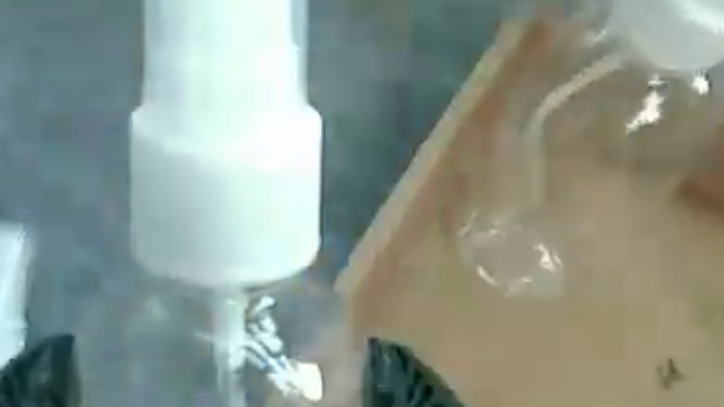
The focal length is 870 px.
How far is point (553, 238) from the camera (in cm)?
26.0
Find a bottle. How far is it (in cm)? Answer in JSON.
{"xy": [634, 93], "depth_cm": 17.0}
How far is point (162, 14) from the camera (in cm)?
9.5
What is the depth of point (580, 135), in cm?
18.8
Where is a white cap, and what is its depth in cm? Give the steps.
Position in the image: (228, 135)
Opposite edges: (143, 87), (305, 87)
Size in the image = 305 - 143 = 162 px
Actual size ≈ 1.9 cm
Depth = focal length × actual size / size in the image = 870 × 1.9 / 162 = 10.2 cm
